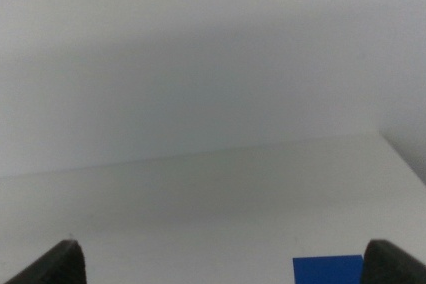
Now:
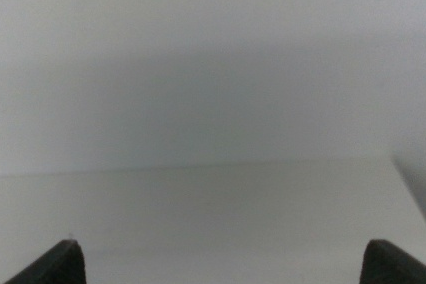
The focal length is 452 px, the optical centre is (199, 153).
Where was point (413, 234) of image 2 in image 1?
[410, 195]
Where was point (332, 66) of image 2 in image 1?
[311, 40]
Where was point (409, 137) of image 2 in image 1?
[397, 107]
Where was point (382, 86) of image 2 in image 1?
[363, 56]
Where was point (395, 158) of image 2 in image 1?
[385, 131]
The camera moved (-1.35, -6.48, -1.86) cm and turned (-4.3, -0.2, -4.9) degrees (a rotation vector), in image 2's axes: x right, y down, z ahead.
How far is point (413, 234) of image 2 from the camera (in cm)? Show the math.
Same point in image 1: (410, 195)
Lens distortion: small
Without the rotation = (410, 195) rotated by (4.3, 0.2, 4.9) degrees = (408, 179)
Parallax in y = 179 − 234 = -55 px
Pixels from centre = 179 − 153 = 26 px
Depth = (focal length × move down − pixels from centre × move ahead) ÷ parallax = (452 × (-6.48) − 26 × (-1.86)) ÷ (-55) = (-2928.96 − (-48.36)) ÷ (-55) = -2880.6 ÷ (-55) = 52.4 cm
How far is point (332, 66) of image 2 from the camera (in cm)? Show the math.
Same point in image 1: (311, 40)
Lens distortion: small
Without the rotation = (311, 40) rotated by (4.3, 0.2, 4.9) degrees = (326, 14)
Parallax in y = 14 − 66 = -52 px
Pixels from centre = 14 − 153 = -139 px
Depth = (focal length × move down − pixels from centre × move ahead) ÷ parallax = (452 × (-6.48) − (-139) × (-1.86)) ÷ (-52) = (-2928.96 − 258.54) ÷ (-52) = -3187.5 ÷ (-52) = 61.3 cm
